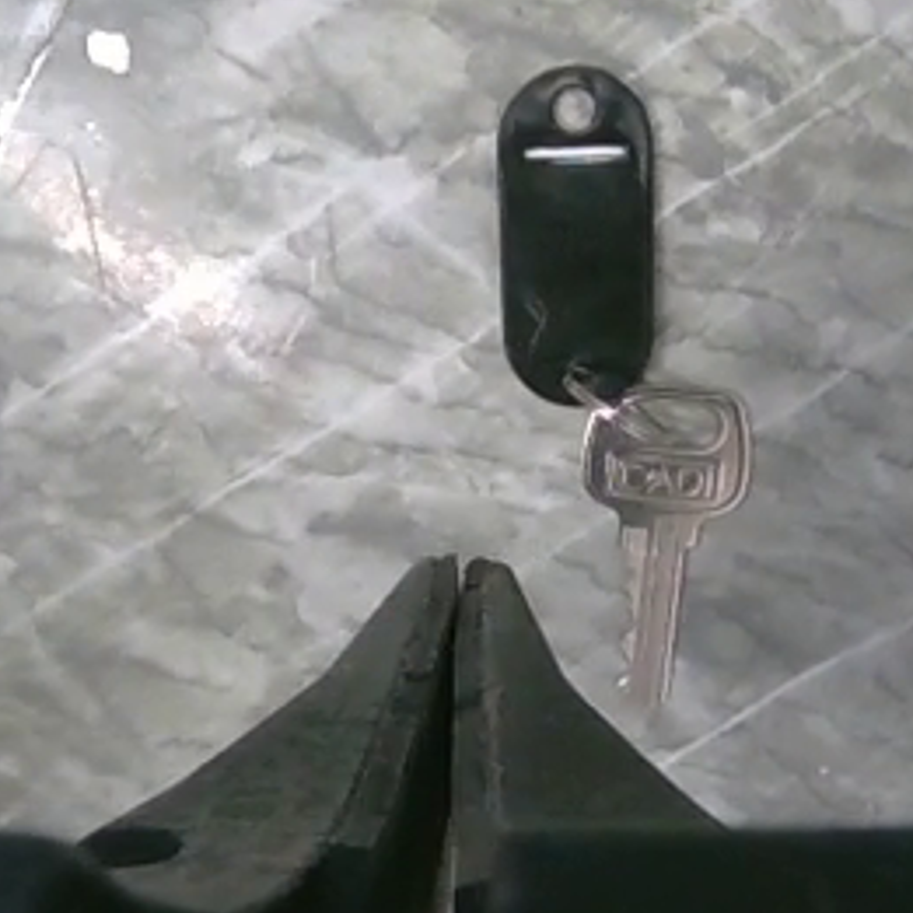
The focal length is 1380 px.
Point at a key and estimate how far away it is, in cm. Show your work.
Location: (669, 446)
Opposite edges: (668, 390), (668, 683)
Size in the image = 683 - 390 = 293 px
True size ≈ 4.8 cm
Distance from the camera = focal length * true size / size in the image = 1380 * 4.8 / 293 = 22.6 cm
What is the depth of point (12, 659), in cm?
22.9
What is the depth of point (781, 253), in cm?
19.9
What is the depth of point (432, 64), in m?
0.197
